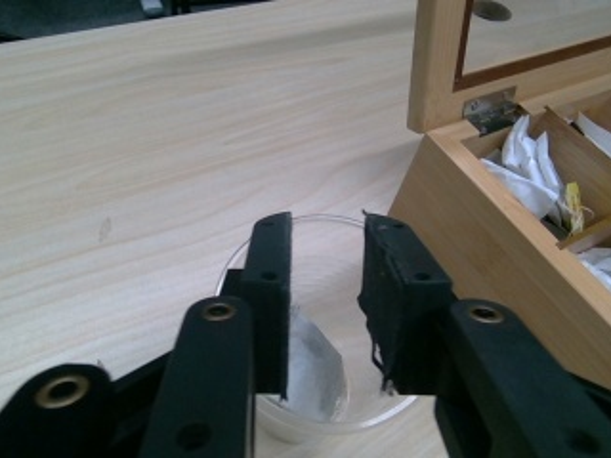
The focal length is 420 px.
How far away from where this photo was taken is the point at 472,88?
0.21 meters

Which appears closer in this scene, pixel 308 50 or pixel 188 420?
pixel 188 420

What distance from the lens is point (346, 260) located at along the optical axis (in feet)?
0.81

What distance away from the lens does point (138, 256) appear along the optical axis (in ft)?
0.77

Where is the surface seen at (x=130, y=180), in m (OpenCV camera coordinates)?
(-0.114, -0.032, 0.266)

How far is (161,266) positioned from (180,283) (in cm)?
1.6

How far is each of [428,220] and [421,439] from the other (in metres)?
0.11

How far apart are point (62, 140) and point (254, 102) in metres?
0.14

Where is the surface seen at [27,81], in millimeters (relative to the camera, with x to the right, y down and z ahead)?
(-215, -114, 312)

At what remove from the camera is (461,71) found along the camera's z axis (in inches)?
8.06

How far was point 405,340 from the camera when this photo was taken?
0.267 feet

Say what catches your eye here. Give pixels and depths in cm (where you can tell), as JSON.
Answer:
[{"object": "clear plastic cup", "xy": [323, 319]}, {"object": "tea bag", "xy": [316, 367], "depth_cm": 17.5}]

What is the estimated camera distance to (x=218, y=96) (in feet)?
1.07

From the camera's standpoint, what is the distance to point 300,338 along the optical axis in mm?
175

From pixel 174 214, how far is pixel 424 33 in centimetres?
17.0

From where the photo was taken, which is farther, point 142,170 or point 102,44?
point 102,44

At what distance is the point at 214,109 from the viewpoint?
0.32m

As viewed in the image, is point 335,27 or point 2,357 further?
point 335,27
